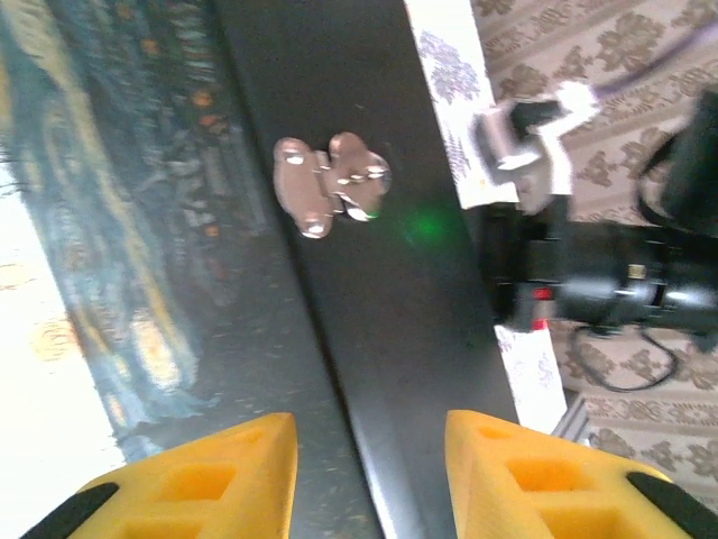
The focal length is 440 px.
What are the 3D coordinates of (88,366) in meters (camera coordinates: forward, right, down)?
(0.218, -0.138, 0.048)

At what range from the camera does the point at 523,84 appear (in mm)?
625

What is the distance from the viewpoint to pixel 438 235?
14.5 centimetres

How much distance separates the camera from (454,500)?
88 millimetres

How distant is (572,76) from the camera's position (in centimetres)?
58.1

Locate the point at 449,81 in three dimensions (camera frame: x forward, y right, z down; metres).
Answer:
(0.518, 0.103, -0.225)

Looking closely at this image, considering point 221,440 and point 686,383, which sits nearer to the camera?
point 221,440

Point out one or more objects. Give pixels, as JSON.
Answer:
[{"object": "padlock", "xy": [331, 185]}]

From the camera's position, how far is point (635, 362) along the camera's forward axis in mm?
613

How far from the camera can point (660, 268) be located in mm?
220

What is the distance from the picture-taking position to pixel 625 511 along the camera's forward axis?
0.056m

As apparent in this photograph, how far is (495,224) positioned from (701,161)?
0.093 m

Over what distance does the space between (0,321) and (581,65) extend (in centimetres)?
65.6

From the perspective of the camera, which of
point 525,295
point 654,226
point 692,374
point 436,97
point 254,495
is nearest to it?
point 254,495

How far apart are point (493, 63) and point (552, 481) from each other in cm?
68.6

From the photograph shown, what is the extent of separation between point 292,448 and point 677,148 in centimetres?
22.8

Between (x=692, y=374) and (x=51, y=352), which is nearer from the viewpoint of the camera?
(x=51, y=352)

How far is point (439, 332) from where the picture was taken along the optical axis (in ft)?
0.452
